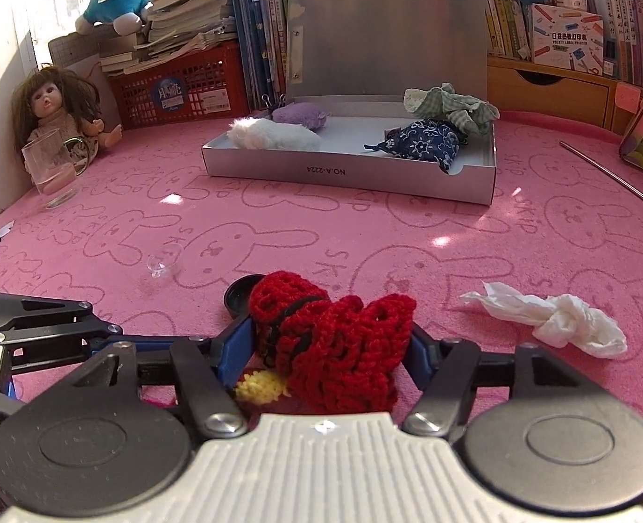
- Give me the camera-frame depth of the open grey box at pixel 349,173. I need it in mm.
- 295 mm
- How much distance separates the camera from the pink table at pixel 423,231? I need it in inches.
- 9.7 in
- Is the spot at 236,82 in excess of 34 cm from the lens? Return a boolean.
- true
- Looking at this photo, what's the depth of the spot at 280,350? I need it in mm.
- 126 mm
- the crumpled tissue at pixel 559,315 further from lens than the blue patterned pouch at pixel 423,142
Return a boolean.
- false
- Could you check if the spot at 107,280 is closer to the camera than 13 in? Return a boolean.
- true
